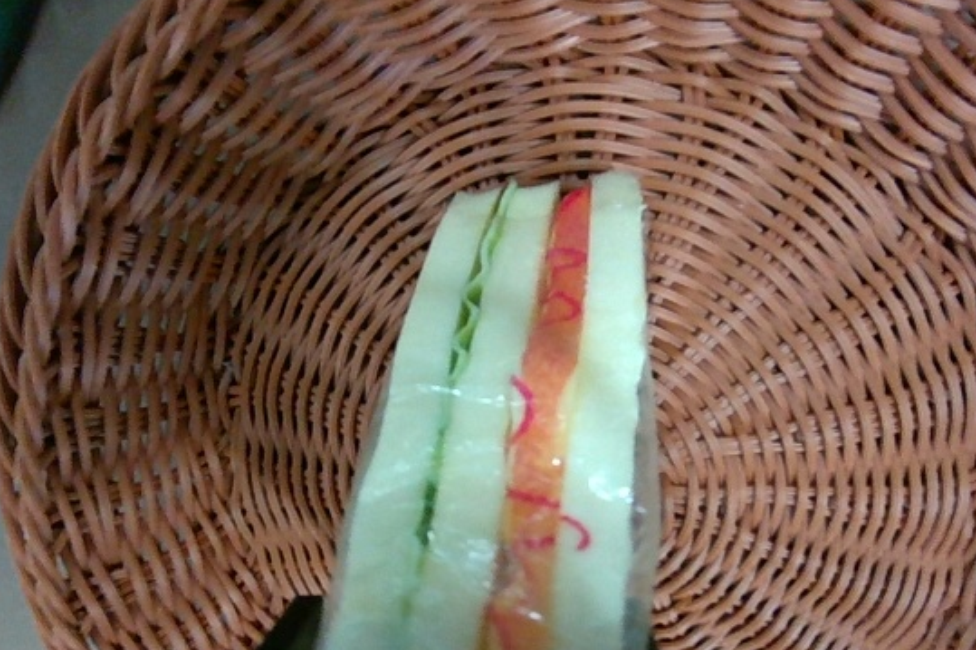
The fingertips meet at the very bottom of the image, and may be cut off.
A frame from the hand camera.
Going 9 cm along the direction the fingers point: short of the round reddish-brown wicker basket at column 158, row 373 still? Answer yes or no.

no

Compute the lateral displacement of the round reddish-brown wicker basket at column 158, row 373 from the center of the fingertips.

89 mm left

